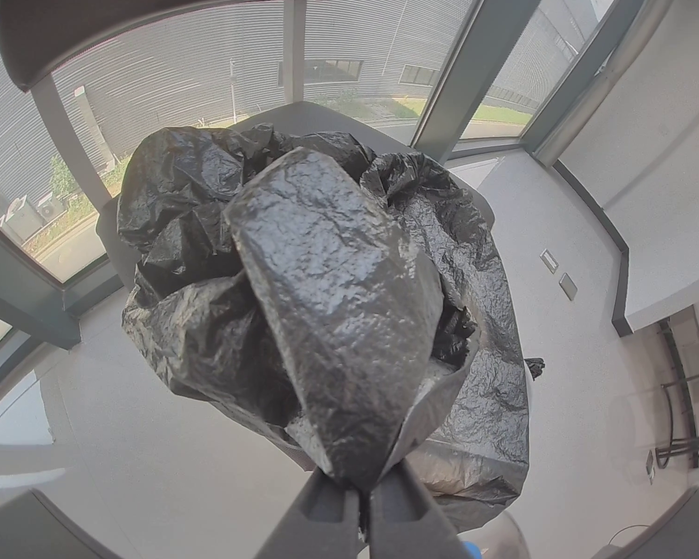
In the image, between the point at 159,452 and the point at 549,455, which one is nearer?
the point at 159,452

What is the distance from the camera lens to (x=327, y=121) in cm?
32.4

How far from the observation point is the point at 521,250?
3.247ft

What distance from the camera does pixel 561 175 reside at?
175.8 cm

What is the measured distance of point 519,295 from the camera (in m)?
0.85

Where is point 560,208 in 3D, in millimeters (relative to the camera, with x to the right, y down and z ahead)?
(1538, -560, 1379)

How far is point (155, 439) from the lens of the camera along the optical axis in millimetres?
405

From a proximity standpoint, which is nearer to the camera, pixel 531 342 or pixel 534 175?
pixel 531 342

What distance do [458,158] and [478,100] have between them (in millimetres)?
528

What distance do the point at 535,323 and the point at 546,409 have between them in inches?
13.22

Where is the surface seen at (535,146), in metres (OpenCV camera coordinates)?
(1.610, -1.206, 1.638)

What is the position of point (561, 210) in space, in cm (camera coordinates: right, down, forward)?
(152.3, -53.9, 136.3)

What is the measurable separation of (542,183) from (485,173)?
746 millimetres

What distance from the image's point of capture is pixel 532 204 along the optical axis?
4.098 ft

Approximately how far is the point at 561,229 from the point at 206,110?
6.159 feet

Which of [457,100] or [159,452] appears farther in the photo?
[457,100]

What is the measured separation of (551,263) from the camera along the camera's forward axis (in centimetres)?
101.4

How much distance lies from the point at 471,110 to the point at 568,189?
5.883 ft

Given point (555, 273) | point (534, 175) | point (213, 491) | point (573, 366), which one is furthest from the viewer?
point (534, 175)

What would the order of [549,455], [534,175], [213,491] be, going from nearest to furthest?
1. [213,491]
2. [549,455]
3. [534,175]

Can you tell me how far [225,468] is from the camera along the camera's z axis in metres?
0.42

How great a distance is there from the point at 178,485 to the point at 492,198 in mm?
1653

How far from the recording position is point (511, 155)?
1530 mm
